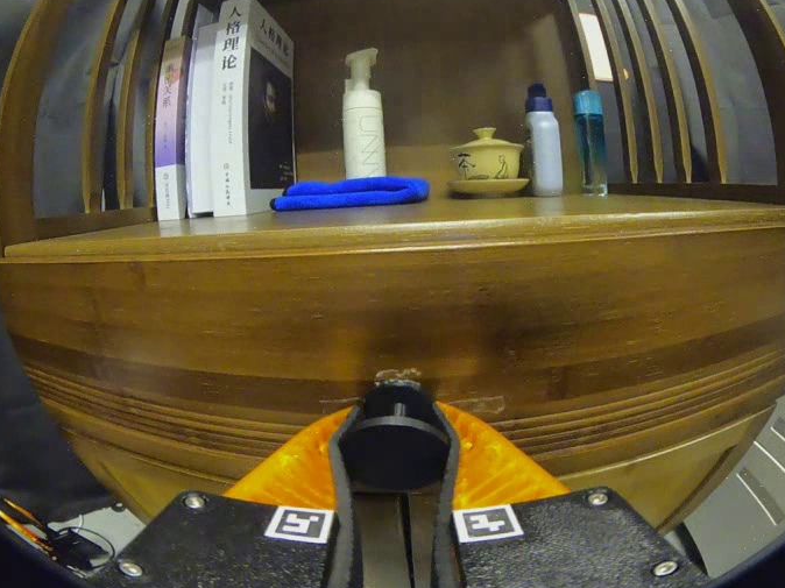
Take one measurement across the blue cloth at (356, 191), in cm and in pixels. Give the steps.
Physical size ≈ 14.2 cm
Edge pixels: (278, 197), (429, 187)
Size in pixels = √((429 − 278)² + (197 − 187)²) = 151 px
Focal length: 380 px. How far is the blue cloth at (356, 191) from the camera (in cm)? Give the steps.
Distance from the camera = focal length × physical size ÷ size in pixels = 380 × 14.2 ÷ 151 = 35.7 cm
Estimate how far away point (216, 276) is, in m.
0.15
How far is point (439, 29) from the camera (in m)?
0.44
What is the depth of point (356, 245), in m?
0.15
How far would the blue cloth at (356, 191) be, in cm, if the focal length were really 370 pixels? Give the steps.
Distance from the camera = focal length × physical size ÷ size in pixels = 370 × 14.2 ÷ 151 = 34.8 cm
